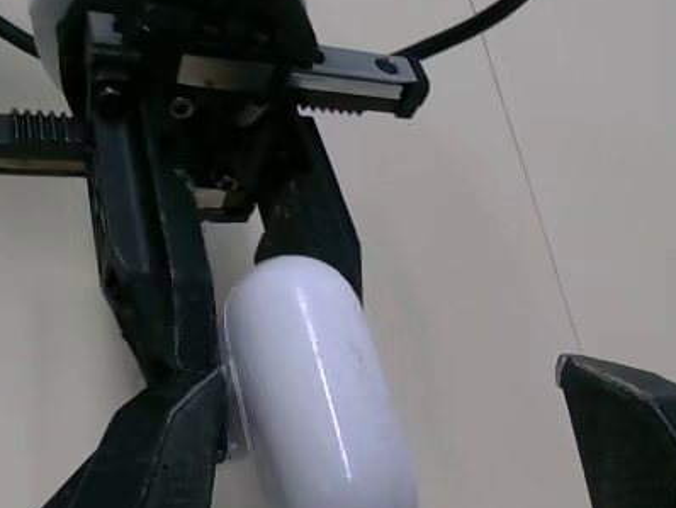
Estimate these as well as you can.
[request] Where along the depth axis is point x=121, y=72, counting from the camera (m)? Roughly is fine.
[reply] 0.13 metres
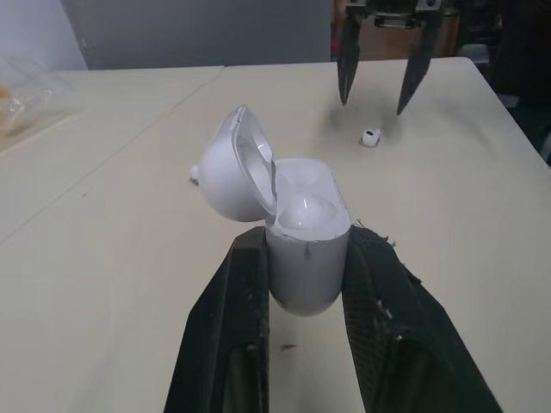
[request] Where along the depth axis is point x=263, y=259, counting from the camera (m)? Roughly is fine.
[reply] 0.08 metres
